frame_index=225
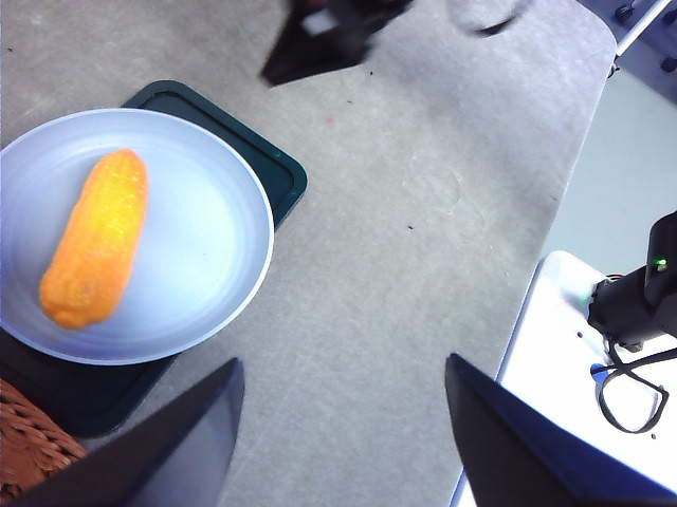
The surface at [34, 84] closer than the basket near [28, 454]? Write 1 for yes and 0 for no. 0
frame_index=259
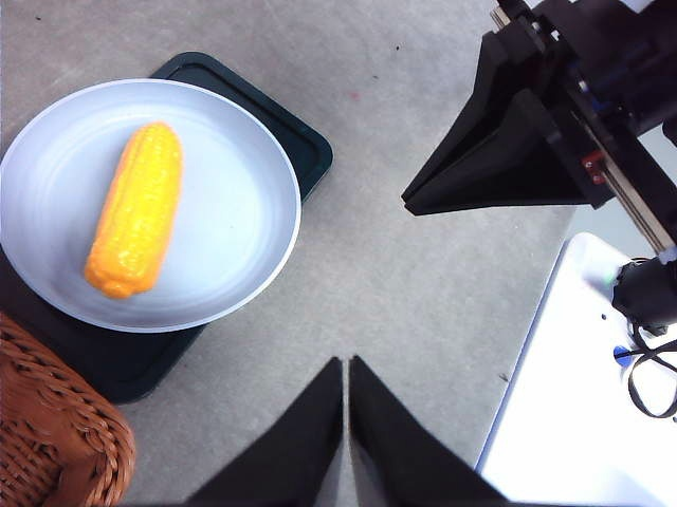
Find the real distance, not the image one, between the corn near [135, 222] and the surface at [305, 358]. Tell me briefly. They're about 0.152 m apart.
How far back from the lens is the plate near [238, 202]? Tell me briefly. 0.388 m.
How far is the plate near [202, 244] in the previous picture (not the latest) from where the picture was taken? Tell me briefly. Looks like 0.376 m.
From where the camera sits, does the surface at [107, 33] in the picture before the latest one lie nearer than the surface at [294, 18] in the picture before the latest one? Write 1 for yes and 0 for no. 0
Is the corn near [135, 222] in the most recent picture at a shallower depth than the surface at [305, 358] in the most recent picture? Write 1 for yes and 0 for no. 1
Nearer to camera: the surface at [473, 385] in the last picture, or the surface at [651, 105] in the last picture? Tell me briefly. Looks like the surface at [651, 105] in the last picture.
